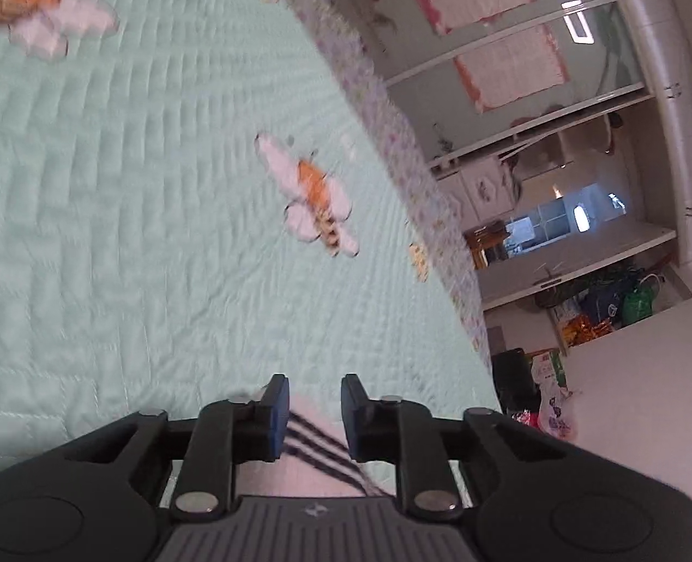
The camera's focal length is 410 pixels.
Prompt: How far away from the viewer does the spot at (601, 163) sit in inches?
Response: 96.3

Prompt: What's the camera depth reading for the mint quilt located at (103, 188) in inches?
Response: 6.8

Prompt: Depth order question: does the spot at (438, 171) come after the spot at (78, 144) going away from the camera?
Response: Yep.

